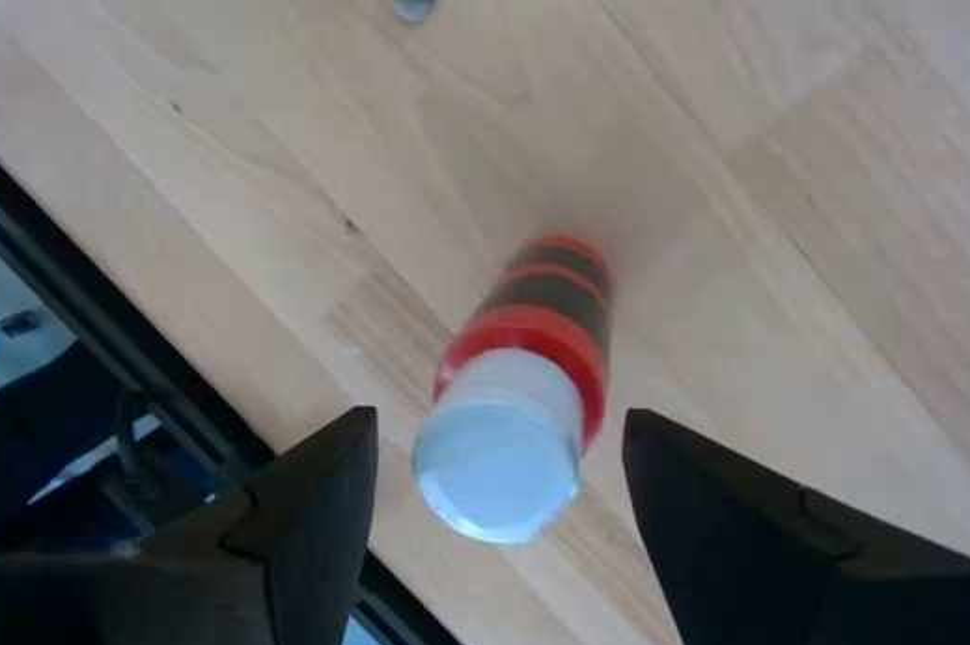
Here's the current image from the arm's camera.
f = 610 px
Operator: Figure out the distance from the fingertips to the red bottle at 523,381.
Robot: 16 millimeters
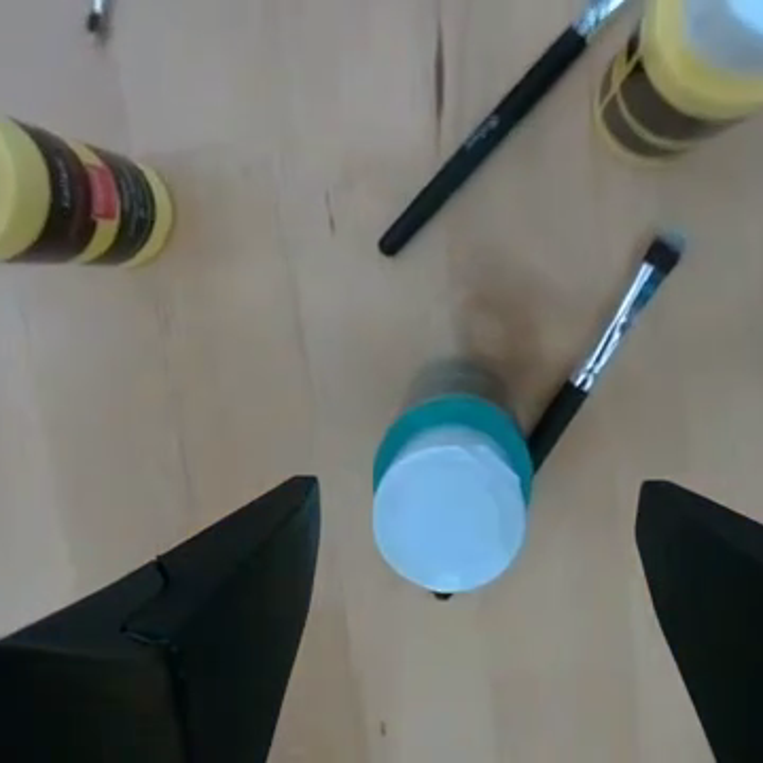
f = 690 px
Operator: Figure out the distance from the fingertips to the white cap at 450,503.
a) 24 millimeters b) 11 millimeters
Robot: b
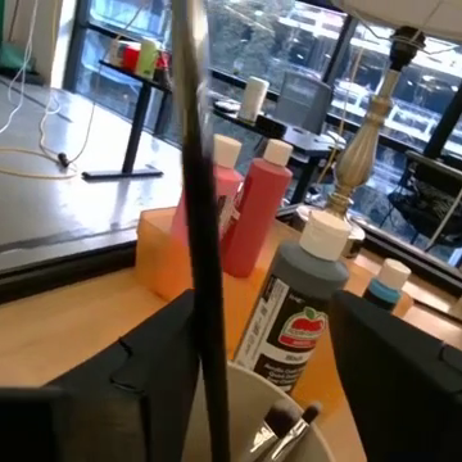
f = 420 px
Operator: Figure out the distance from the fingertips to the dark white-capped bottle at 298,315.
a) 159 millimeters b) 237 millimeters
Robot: a
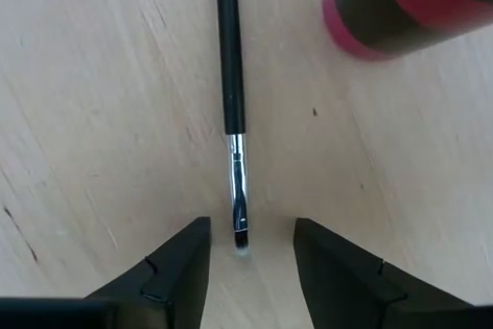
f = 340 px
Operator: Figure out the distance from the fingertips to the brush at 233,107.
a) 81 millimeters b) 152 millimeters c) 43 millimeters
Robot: c
